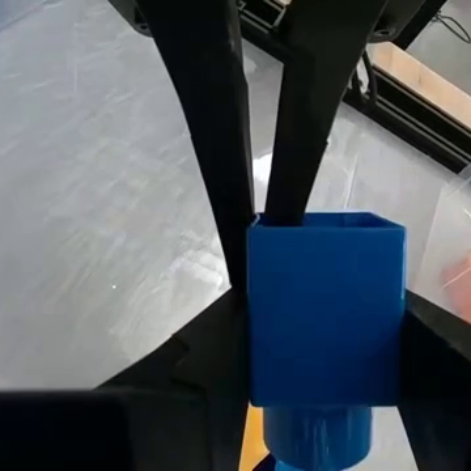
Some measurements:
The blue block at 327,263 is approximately 3 centimetres in width.
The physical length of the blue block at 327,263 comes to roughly 5 centimetres.
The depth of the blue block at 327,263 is 9 centimetres.
